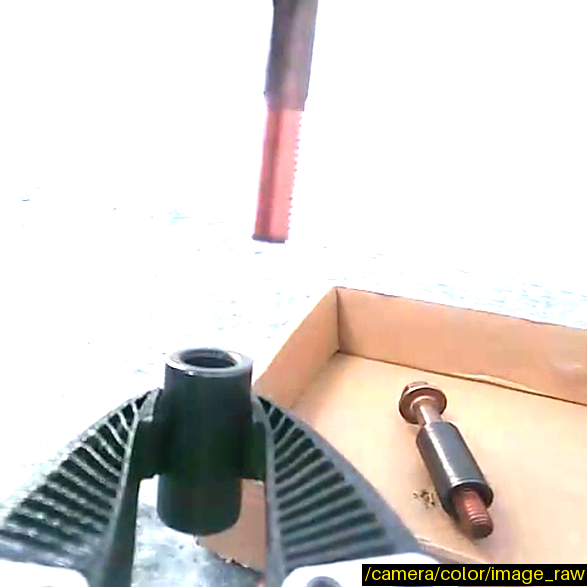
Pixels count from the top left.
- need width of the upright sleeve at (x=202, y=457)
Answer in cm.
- 1.9 cm
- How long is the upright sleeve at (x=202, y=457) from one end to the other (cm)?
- 3.9 cm
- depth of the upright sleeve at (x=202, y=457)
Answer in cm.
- 11.5 cm
